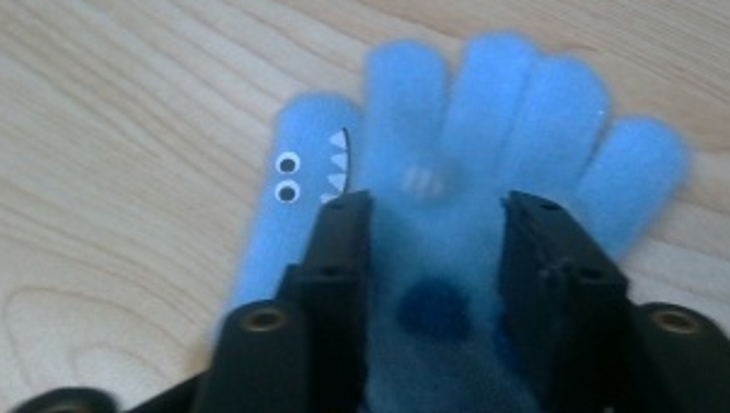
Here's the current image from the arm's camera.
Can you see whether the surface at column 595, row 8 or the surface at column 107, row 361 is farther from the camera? The surface at column 595, row 8.
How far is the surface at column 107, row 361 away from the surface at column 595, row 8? 147 millimeters.
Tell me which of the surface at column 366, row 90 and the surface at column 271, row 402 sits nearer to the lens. The surface at column 271, row 402.
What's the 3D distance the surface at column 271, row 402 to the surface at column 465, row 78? 94 millimeters.
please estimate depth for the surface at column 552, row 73 124 millimeters.
